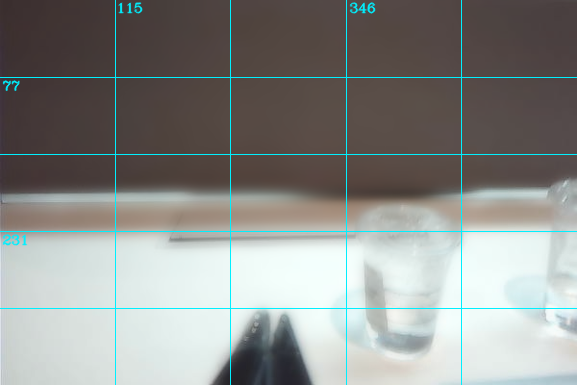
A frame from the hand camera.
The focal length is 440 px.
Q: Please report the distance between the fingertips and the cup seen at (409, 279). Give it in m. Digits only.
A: 0.310
